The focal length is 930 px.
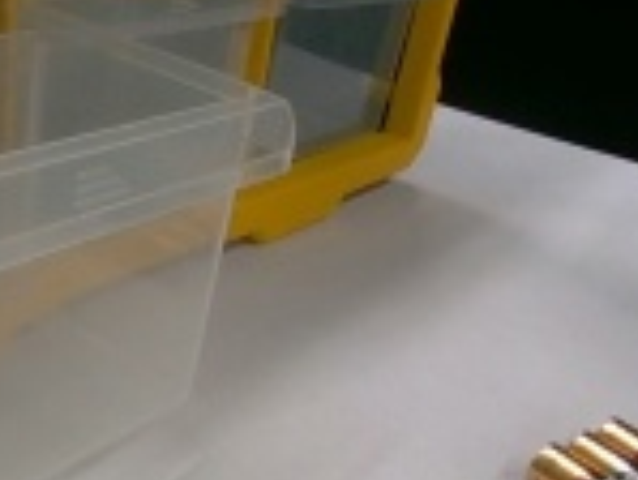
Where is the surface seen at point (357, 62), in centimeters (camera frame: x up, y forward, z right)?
(7.4, 41.8, 1.4)

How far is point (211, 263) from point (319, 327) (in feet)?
0.42

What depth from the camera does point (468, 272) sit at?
1.309ft

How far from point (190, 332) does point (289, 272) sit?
6.01 inches

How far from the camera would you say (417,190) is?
1.549ft

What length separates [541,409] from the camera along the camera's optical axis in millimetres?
315

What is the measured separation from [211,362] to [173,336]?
88mm

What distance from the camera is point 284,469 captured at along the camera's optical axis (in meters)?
0.26

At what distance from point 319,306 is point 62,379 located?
173 millimetres

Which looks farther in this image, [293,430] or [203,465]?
[293,430]

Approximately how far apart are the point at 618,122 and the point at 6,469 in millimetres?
715

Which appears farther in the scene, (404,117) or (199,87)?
(404,117)

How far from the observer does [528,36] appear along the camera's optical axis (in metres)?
0.84

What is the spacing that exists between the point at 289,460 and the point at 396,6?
23.1cm

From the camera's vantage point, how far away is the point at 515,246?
1.419 feet

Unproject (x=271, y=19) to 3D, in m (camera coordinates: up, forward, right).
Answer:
(0.077, 0.343, -0.018)

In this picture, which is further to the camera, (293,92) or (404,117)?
(404,117)

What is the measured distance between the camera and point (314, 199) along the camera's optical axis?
40.5 centimetres

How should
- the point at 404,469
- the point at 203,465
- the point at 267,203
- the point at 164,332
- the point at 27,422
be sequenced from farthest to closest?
the point at 267,203 > the point at 404,469 > the point at 203,465 > the point at 164,332 > the point at 27,422

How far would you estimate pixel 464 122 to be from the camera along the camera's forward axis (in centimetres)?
58.8

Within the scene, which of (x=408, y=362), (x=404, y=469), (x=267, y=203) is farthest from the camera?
(x=267, y=203)

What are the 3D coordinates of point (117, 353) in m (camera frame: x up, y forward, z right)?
(-0.024, 0.194, -0.043)

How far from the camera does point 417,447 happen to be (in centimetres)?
27.9
